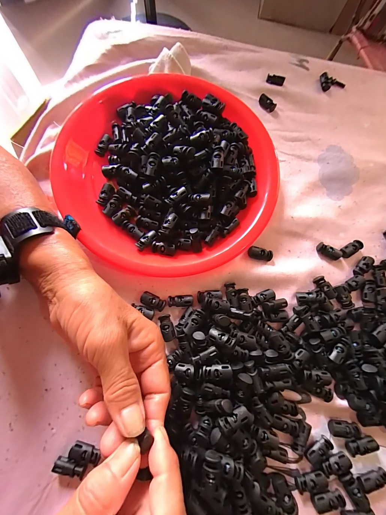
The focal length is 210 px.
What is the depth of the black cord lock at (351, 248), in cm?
25.9
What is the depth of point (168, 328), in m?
0.218
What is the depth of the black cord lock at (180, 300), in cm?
23.1
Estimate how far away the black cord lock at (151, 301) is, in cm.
22.9
